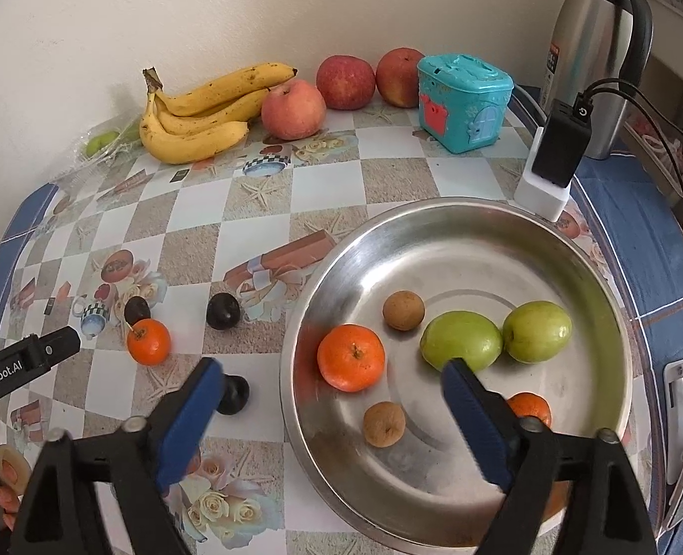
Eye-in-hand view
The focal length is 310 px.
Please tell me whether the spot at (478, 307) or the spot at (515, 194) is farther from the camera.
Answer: The spot at (515, 194) is further.
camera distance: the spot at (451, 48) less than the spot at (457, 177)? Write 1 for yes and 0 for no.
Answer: 0
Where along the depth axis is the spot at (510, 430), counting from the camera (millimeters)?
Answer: The camera is 64 millimeters from the spot at (510, 430).
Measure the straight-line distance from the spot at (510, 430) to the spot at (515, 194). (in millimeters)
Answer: roughly 246 millimeters
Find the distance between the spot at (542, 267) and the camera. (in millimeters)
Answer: I'd estimate 199 millimeters.
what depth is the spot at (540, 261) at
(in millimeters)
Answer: 200 millimeters from the camera.
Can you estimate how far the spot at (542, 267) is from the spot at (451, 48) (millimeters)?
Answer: Around 351 millimeters.
